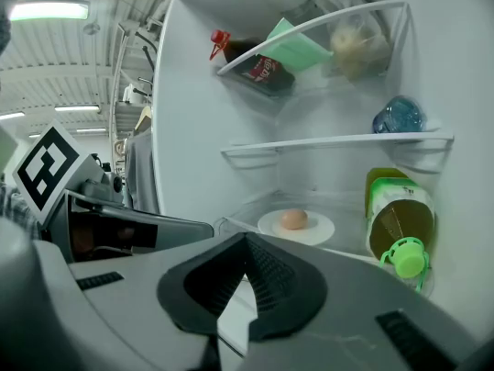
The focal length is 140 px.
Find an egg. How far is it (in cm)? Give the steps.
Position in the image: (293, 219)
Edges: (279, 219), (307, 219)
Span in pixels = 307 - 279 = 28 px
Actual span ≈ 5.6 cm
Depth = focal length × actual span / span in pixels = 140 × 5.6 / 28 = 28.0 cm
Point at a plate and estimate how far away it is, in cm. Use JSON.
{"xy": [316, 231], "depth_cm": 24.8}
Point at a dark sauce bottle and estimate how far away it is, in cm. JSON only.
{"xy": [254, 64], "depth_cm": 28.9}
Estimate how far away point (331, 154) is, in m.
0.407
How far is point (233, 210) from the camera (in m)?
0.365
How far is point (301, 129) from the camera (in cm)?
45.8
